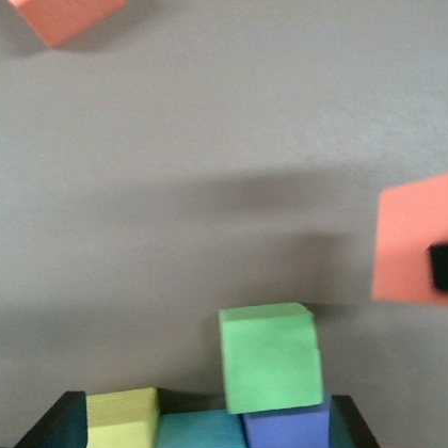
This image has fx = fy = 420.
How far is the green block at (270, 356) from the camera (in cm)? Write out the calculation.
Real size ≈ 6.0 cm
Opposite edges: (223, 362), (317, 352)
Size in pixels = √((317 - 223)² + (362 - 352)²) = 95 px
Distance from the camera = focal length × real size / size in pixels = 420 × 6.0 / 95 = 26.5 cm
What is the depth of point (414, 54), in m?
0.312
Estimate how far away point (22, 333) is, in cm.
30.4
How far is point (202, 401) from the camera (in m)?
0.319
